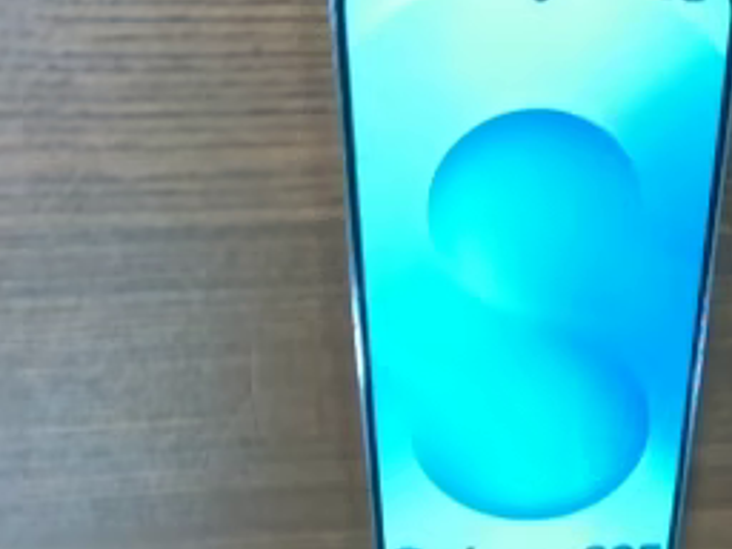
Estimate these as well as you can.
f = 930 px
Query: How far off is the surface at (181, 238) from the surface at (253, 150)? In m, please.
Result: 0.024 m
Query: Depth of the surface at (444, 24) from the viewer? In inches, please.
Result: The camera is 6.3 in from the surface at (444, 24).
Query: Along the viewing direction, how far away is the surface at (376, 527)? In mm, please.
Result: Looks like 213 mm.
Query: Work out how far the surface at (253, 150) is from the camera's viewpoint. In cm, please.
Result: Maybe 18.3 cm.
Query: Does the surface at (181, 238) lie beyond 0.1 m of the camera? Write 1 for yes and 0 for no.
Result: 1
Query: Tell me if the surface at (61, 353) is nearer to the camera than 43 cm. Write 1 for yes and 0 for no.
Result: 1
